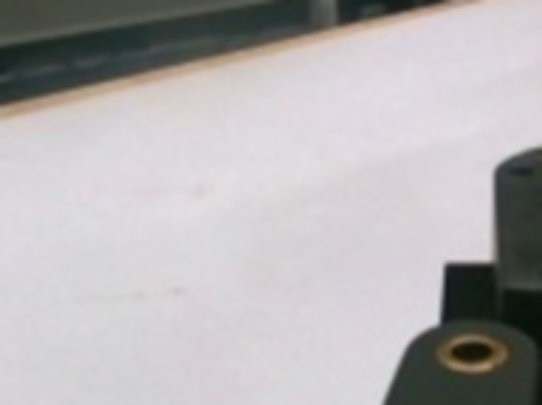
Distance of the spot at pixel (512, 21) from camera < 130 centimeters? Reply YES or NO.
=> YES
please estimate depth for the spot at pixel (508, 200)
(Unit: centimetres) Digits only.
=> 9.6
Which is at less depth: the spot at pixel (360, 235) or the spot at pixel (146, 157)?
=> spot at pixel (360, 235)
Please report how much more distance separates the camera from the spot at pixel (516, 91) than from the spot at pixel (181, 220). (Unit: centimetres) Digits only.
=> 8.2
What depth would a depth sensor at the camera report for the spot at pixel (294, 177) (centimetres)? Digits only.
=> 39.5
